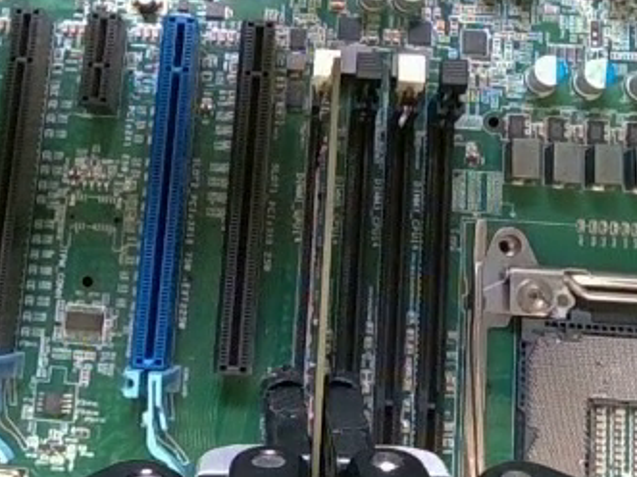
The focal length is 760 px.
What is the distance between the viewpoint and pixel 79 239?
19.4cm

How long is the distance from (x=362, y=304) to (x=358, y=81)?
2.18 inches

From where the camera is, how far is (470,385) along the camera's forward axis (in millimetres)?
193

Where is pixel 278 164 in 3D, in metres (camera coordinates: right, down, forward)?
(-0.011, -0.020, 0.198)

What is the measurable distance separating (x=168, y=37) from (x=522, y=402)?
12.8cm

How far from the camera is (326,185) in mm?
195

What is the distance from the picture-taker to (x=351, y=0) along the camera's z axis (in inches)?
8.02

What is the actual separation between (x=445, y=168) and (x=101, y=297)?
94 mm

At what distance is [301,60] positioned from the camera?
201 mm

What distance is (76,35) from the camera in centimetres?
19.9

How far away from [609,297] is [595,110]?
49 mm

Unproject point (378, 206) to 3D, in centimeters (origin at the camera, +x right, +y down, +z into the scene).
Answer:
(1.5, -0.8, 19.7)

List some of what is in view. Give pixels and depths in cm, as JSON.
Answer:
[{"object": "empty processor socket", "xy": [618, 395], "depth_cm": 19.5}]

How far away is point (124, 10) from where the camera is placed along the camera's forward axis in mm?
201

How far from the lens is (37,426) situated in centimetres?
18.9
